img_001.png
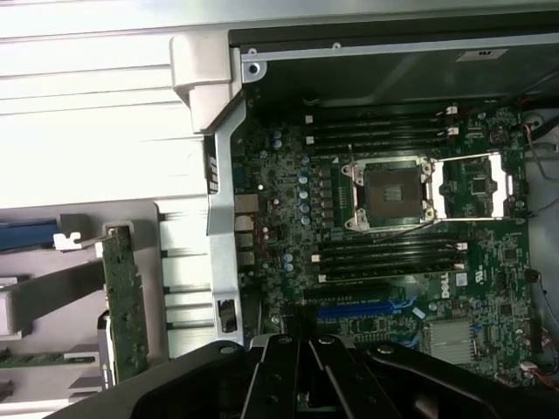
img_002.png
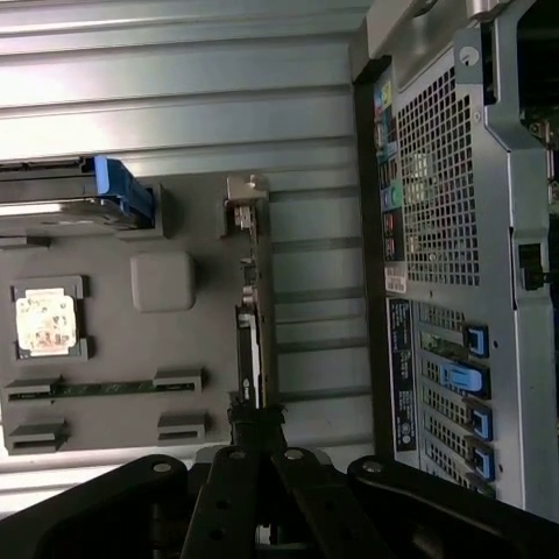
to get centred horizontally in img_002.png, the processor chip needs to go right.
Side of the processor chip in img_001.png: right.
